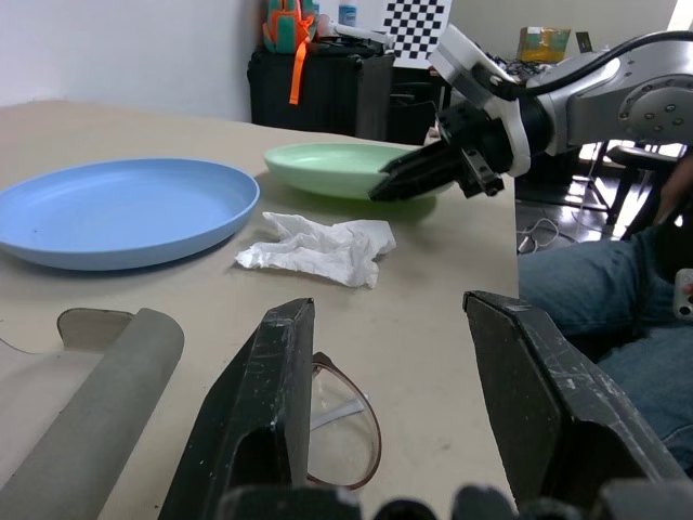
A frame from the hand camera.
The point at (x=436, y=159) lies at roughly 0.331 m from the camera.
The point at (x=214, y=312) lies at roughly 0.242 m from the camera.
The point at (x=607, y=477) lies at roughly 0.061 m from the camera.
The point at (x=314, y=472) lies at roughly 0.164 m from the camera.
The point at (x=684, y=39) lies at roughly 0.269 m from the camera.
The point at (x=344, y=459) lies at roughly 0.169 m from the camera.
